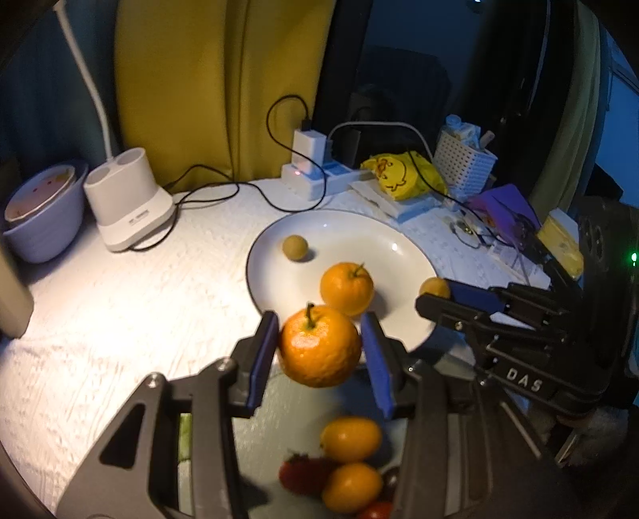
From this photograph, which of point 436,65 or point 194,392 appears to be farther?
point 436,65

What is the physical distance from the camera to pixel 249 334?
18.0cm

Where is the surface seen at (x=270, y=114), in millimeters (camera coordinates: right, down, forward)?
(-62, -189, 278)

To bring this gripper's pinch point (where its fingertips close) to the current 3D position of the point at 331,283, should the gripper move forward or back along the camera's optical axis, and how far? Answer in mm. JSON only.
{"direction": "forward", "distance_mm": 51}

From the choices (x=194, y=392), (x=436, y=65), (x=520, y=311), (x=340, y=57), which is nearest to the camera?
(x=194, y=392)

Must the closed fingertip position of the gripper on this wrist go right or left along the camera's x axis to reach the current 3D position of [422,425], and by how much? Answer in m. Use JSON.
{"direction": "right", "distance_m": 0.028}

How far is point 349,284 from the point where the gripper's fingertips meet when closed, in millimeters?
54

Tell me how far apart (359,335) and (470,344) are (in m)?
0.066

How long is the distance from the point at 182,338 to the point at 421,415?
0.573 ft

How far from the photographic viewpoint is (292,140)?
31.9 centimetres

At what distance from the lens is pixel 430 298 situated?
15.1cm

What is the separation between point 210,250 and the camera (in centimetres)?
23.6

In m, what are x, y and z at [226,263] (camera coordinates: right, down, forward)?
(-0.089, 0.005, 0.227)

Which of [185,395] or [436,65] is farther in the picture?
[436,65]

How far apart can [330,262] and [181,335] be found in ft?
0.506

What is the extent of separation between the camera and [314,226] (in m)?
0.260

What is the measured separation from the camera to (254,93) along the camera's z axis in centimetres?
24.8

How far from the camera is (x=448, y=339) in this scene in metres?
0.201

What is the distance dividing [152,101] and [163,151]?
73mm

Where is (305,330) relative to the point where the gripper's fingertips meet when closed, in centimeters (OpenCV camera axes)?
(-0.5, -0.2, -2.1)

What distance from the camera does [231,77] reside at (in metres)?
0.220

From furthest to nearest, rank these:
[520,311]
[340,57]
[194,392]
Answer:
[340,57] → [520,311] → [194,392]

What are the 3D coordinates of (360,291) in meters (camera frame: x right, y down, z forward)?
(0.031, 0.025, 0.177)

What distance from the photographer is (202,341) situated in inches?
6.54

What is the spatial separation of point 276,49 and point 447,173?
36.4 cm

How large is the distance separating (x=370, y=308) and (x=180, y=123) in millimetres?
300

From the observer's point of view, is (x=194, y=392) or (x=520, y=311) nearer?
(x=194, y=392)
